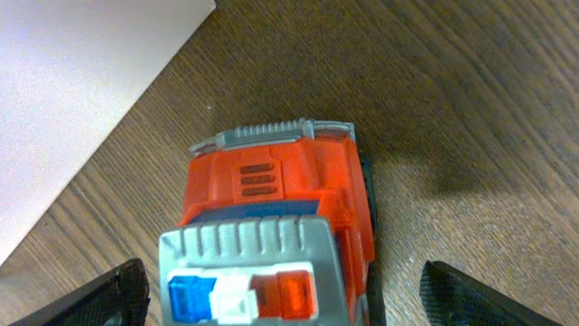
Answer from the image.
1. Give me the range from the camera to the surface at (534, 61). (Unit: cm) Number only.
11.1
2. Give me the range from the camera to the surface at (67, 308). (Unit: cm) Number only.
6.2
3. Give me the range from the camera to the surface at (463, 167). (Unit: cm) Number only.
11.8
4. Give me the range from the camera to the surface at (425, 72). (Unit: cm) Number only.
11.6
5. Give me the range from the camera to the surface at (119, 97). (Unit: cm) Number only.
12.4
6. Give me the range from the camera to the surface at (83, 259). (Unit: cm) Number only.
15.0
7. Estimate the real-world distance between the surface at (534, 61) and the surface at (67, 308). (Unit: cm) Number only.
15.8
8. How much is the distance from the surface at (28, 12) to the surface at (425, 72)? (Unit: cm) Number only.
12.2
